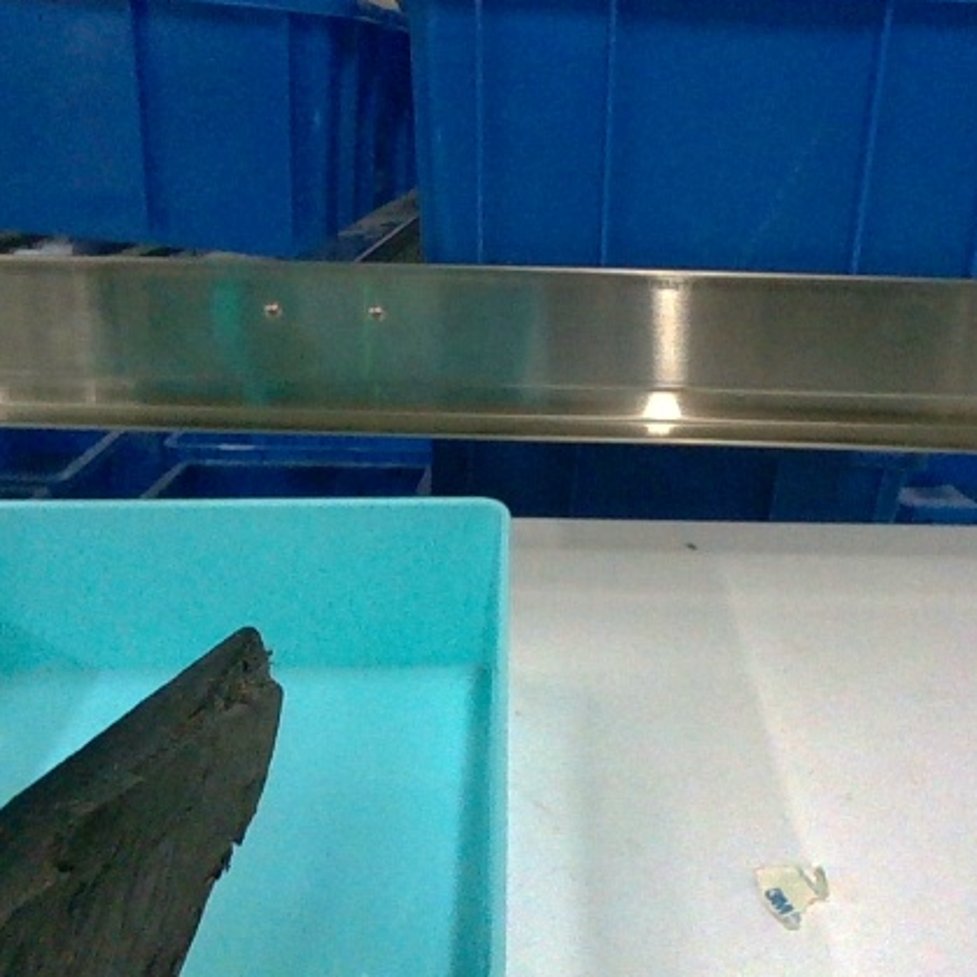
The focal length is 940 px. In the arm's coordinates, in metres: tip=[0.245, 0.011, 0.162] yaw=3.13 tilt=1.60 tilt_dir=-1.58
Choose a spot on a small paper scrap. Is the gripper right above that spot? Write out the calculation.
Small paper scrap: pixel (793, 891)
Spot straight below the gripper: below the image
Gap right in the image ≈ 0.079 m
Gap up in the image ≈ 0.168 m
Image right, in the arm's axes = (cos(yaw), sin(yaw)) = (cos(3.13), sin(3.13)) = (-1.000, 0.012)
Image up, in the arm's axes = (-sin(yaw), cos(yaw)) = (-0.012, -1.000)
Move = gap right * image right + gap up * image up = 0.079 * (-1.000, 0.012) + 0.168 * (-0.012, -1.000) = (-0.081, -0.167) m
New position = tip + move = (0.245, 0.011) + (-0.081, -0.167) = (0.164, -0.156) m
Length of the move = sqrt((-0.081)^2 + (-0.167)^2) = 0.186 m
Lined up (within 0.02 m)? 0.186 >= 0.02, so no
